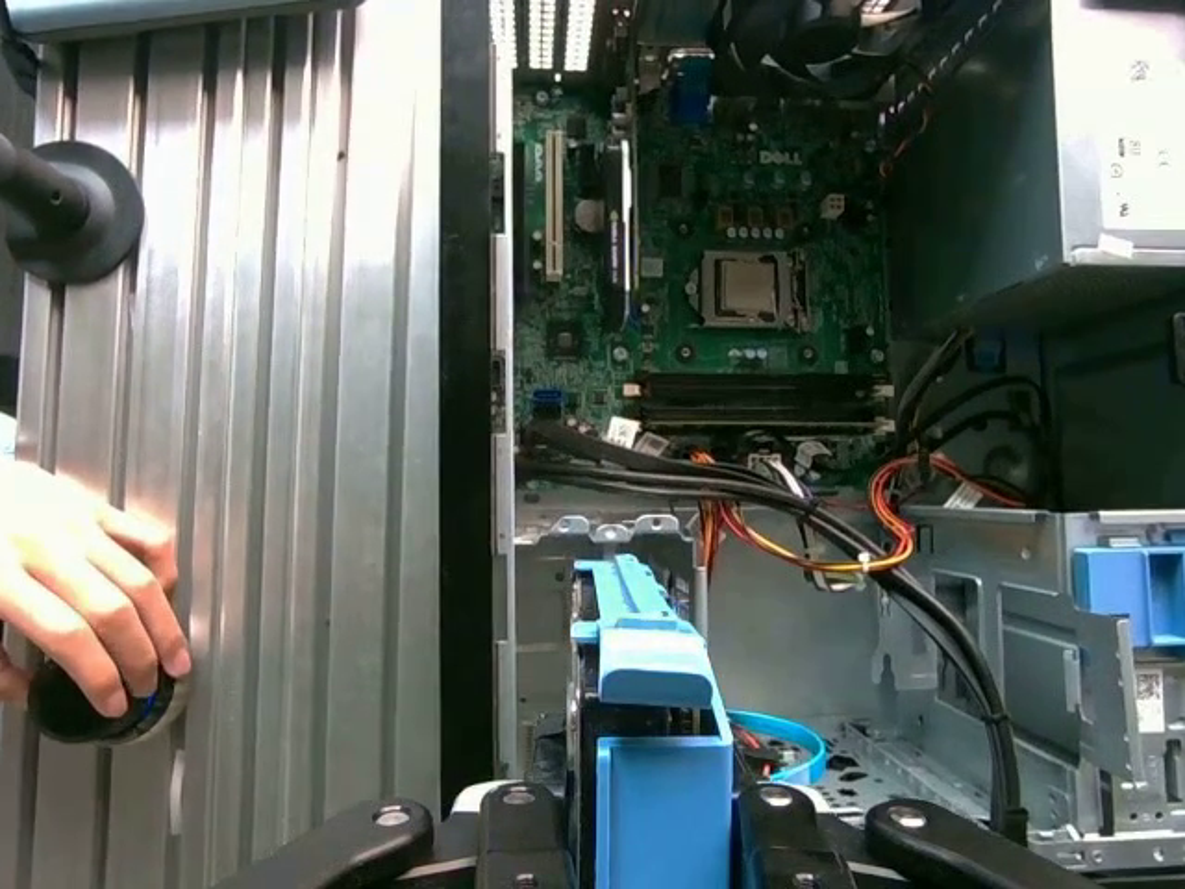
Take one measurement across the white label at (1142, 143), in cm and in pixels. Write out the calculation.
Actual size ≈ 7.4 cm
Edges: (1142, 60), (1142, 228)
Apparent size = 228 - 60 = 168 px
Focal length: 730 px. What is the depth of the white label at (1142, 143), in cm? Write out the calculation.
Distance from the camera = focal length * actual size / apparent size = 730 * 7.4 / 168 = 32.2 cm
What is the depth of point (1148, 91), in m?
0.31
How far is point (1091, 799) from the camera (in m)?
0.29
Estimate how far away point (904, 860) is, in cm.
9.9
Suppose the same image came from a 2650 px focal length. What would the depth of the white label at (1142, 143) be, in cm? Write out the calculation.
Distance from the camera = focal length * actual size / apparent size = 2650 * 7.4 / 168 = 116.7 cm
